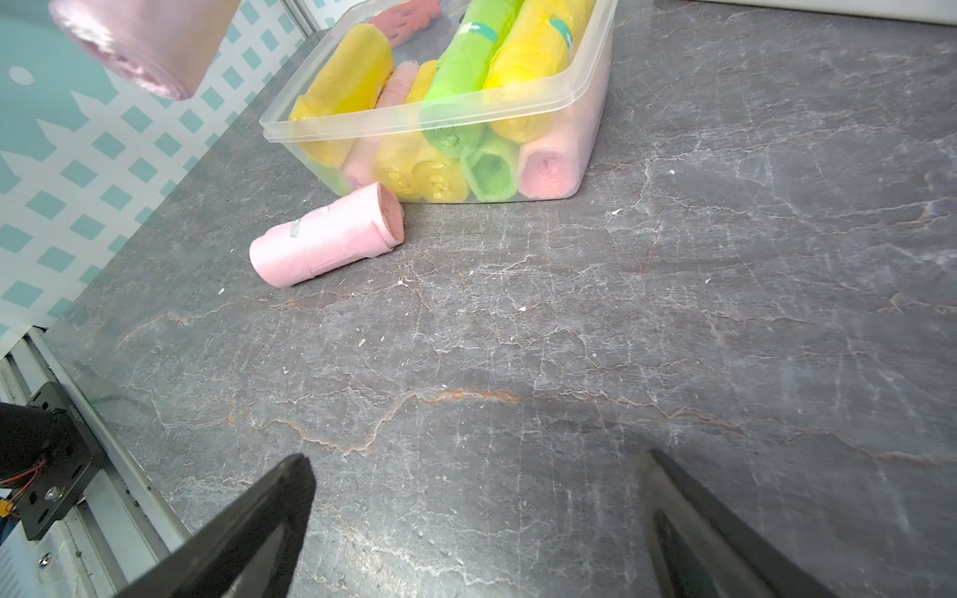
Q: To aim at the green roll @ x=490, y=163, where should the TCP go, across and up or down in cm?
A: The offset is 1.2cm right and 5.6cm up.
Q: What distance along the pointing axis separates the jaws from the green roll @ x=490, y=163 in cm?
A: Close to 19.8cm.
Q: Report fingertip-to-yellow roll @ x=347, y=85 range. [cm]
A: 33.6cm, roughly.
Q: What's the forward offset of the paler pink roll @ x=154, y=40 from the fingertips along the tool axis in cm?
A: Around 11.6cm forward.
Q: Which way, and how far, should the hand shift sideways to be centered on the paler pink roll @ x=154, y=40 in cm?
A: That's 14.4cm left.
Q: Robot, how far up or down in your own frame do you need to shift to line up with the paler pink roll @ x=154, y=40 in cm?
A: Roughly 11.4cm up.
